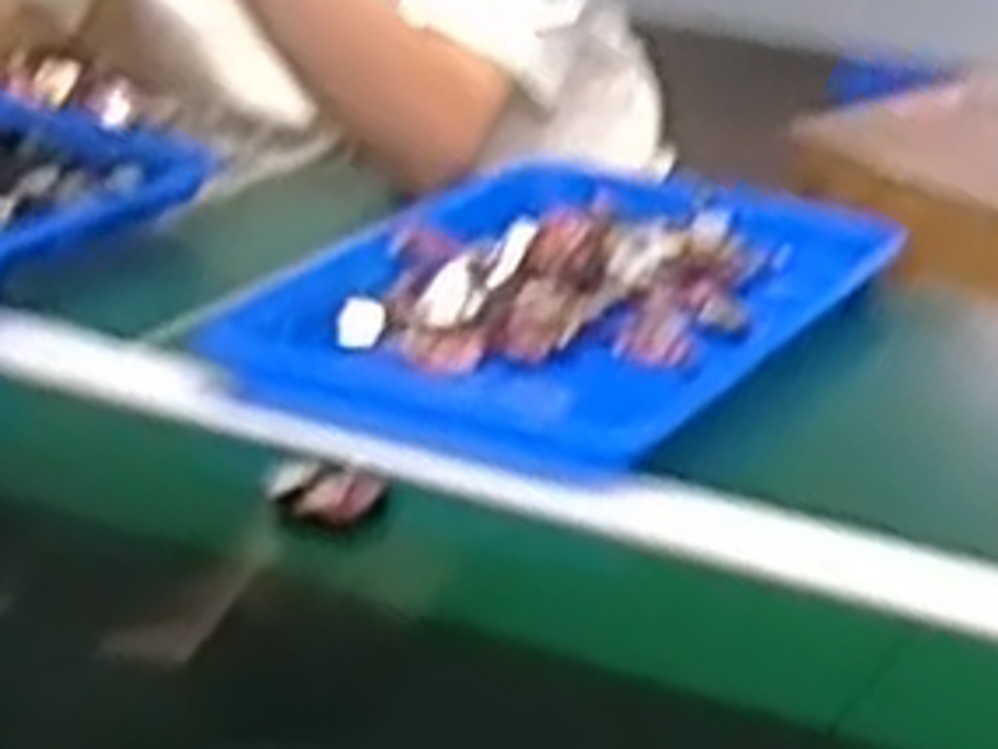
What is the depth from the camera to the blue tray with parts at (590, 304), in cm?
121.0
